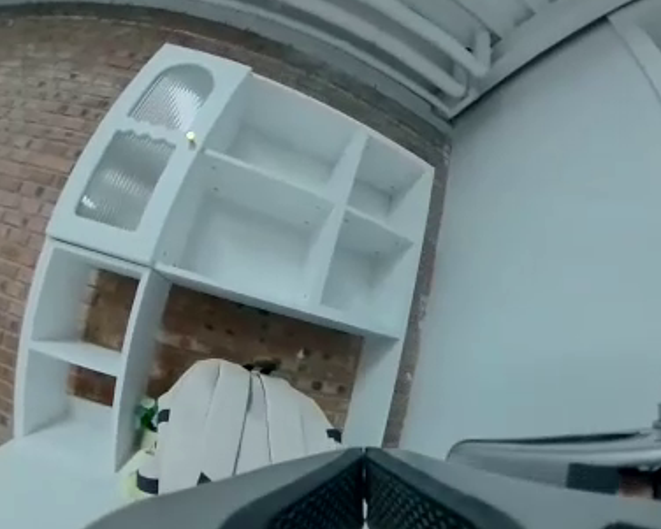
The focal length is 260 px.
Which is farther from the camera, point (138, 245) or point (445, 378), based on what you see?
point (445, 378)

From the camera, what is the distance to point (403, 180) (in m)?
1.024

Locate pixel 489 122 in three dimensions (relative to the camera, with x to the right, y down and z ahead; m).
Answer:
(0.789, -0.778, 1.200)

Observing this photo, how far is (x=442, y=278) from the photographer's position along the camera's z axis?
3.704 feet

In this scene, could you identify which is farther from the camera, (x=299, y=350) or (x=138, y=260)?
(x=299, y=350)

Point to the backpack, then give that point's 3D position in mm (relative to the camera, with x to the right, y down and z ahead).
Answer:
(243, 417), at (-164, 266, 418)

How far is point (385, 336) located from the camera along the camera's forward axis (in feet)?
2.681

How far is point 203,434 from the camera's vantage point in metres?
0.360

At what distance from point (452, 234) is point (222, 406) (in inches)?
45.19

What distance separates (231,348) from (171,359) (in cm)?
20.3

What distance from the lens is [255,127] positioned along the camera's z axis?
38.60 inches

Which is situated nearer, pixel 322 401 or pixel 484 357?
pixel 484 357

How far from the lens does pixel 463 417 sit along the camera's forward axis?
2.386ft

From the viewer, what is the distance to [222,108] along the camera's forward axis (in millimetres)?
692

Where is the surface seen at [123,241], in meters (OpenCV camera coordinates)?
(-0.468, -0.069, 0.547)

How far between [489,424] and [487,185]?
976 millimetres

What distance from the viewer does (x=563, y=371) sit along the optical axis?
496 millimetres

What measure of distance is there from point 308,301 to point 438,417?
67.4 centimetres
